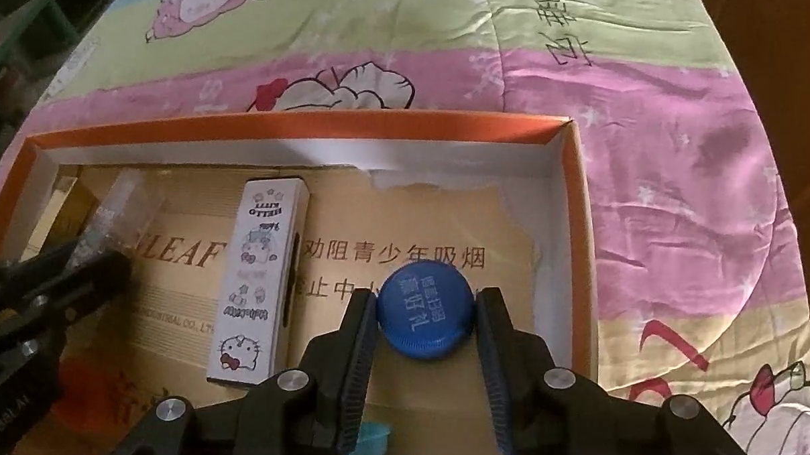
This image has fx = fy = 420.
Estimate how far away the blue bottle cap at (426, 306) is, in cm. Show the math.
Real size ≈ 3.0 cm
Edges: (426, 259), (426, 360)
Size in the image = 360 - 259 = 101 px
Depth = focal length * real size / size in the image = 420 * 3.0 / 101 = 12.5 cm
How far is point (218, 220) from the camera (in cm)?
15.3
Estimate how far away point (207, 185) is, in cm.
16.2
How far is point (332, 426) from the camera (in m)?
0.071
